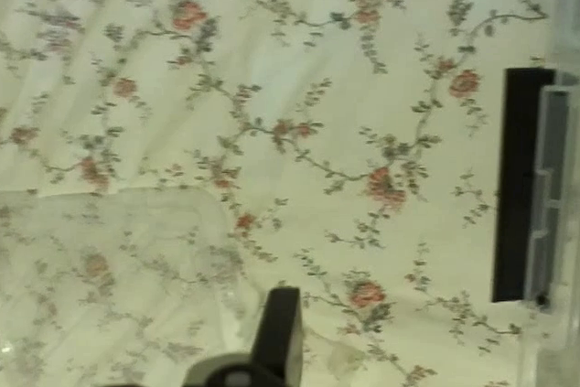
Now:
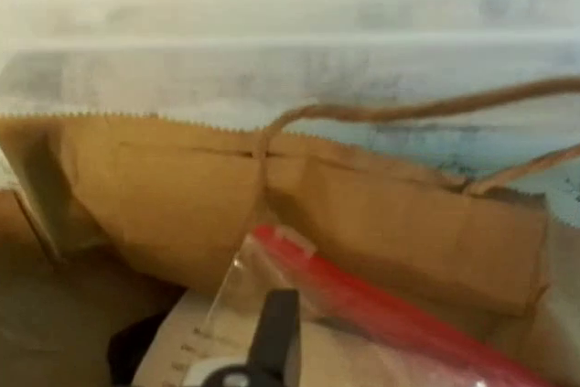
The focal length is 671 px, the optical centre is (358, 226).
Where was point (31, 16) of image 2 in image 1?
out of view
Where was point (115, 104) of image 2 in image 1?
out of view
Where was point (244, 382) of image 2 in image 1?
on the gripper
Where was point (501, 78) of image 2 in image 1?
out of view
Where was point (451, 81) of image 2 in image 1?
out of view
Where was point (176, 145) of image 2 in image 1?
out of view
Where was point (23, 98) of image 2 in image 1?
out of view
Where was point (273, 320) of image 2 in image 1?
on the gripper
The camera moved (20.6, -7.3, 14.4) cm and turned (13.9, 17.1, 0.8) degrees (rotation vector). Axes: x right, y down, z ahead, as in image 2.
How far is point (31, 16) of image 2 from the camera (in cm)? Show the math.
Match in image 1: out of view, so can't triangulate
Estimated depth ≈ 37.9 cm
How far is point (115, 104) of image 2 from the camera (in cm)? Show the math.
Match in image 1: out of view, so can't triangulate
Estimated depth ≈ 38.3 cm
